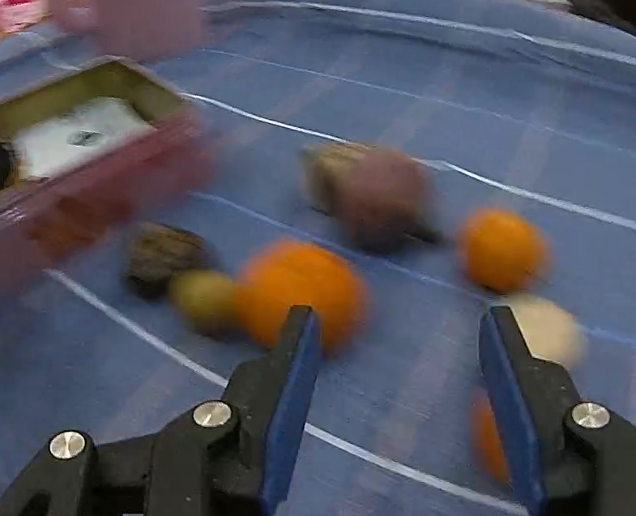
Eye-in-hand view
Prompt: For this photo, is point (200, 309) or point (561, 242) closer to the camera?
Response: Point (200, 309)

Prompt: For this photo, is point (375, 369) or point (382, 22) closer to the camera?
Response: Point (375, 369)

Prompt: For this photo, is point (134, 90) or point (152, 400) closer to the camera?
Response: Point (152, 400)

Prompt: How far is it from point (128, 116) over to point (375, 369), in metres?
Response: 0.283 m

